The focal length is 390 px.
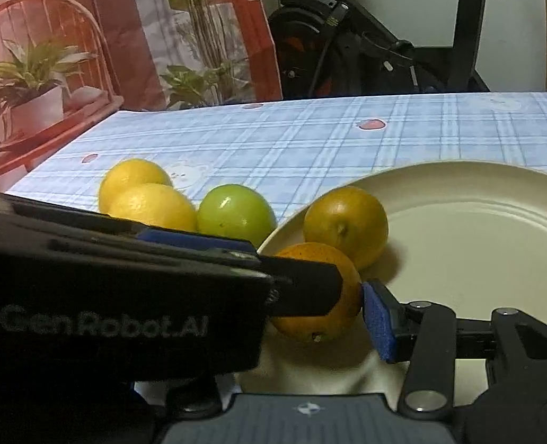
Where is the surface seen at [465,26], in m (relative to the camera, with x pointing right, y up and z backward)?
(0.443, 0.452, -0.762)

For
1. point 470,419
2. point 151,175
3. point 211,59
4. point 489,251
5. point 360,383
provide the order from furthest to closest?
point 211,59
point 151,175
point 489,251
point 360,383
point 470,419

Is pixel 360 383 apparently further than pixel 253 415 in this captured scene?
Yes

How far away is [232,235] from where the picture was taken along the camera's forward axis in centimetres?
21.4

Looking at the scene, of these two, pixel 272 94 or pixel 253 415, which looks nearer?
pixel 253 415

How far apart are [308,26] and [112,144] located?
83.4 centimetres

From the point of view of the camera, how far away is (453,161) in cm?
22.0

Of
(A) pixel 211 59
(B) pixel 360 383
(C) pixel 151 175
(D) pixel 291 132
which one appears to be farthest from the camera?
(A) pixel 211 59

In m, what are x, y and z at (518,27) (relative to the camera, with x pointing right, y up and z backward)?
(0.694, 0.551, -0.872)

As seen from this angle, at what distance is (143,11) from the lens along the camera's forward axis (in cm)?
87.4

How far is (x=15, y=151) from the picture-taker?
795 mm

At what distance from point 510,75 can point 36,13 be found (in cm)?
130.2

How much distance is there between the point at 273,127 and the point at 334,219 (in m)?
0.243

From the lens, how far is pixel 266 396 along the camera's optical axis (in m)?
0.063

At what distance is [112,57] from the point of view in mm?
875

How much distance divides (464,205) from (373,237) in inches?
2.87

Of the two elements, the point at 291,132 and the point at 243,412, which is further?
the point at 291,132

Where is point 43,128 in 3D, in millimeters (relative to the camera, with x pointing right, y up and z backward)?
(-565, 214, -827)

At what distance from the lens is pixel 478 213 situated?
8.05 inches

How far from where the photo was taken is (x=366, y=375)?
0.502 feet

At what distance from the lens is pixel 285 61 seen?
126.1cm

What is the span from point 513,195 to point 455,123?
14.9cm

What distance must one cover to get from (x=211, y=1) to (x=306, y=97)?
459 mm
